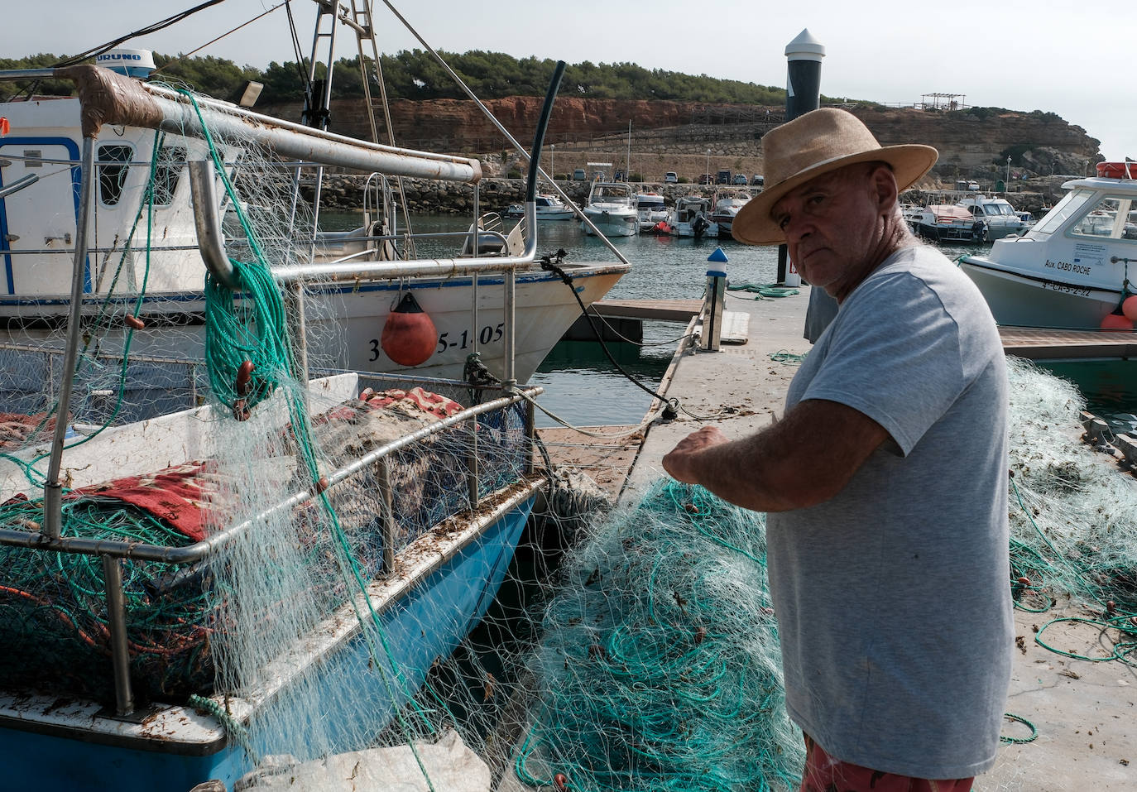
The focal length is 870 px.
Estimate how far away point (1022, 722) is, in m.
3.236
